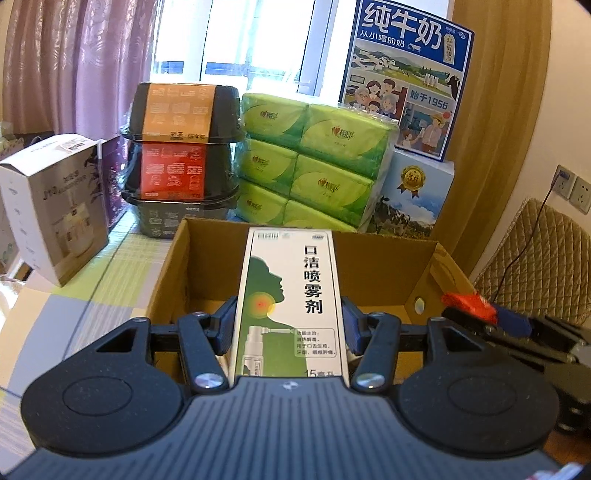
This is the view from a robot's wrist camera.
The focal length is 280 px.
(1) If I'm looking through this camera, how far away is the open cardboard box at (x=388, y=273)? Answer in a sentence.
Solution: That's 0.359 m.
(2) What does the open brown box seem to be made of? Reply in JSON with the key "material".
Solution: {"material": "cardboard"}
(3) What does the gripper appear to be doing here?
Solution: Handling a boxed oral spray at an open carton
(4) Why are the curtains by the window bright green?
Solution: They aren't; they're pinkish purple.
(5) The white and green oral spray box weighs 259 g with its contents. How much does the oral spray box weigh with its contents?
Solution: The oral spray box weighs 259 g with its contents.
